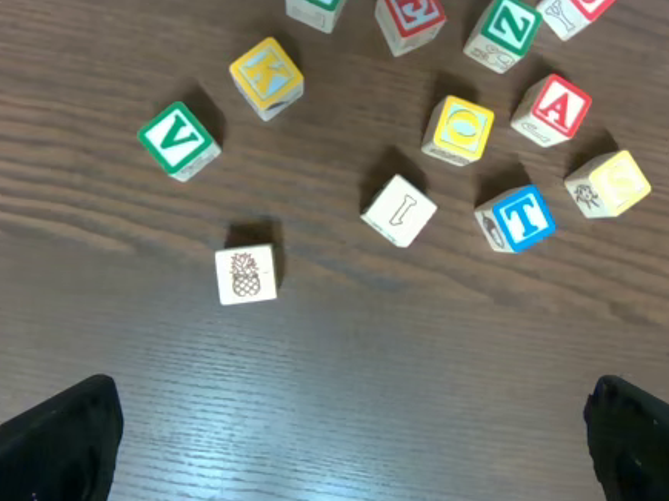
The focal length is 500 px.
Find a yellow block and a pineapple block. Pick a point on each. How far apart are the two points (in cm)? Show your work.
Yellow block: pixel (617, 177), depth ≈ 29.3 cm
Pineapple block: pixel (245, 263), depth ≈ 27.0 cm
Offset in the image plane ≈ 22.0 cm
Depth offset = 29.3 - 27.0 = 2.3 cm
Straight-line distance = √(offset in the image plane² + depth offset²) = √(22.0² + 2.3²) = 22.1 cm
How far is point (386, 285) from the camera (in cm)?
30.9
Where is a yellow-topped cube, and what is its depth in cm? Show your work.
Position in the image: (269, 79)
Edges: (245, 95), (291, 61)
Size in pixels = √((291 - 245)² + (95 - 61)²) = 57 px
Physical size ≈ 3.1 cm
Distance = focal length · physical size / size in pixels = 500 · 3.1 / 57 = 27.2 cm
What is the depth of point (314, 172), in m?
0.305
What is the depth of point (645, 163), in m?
0.327
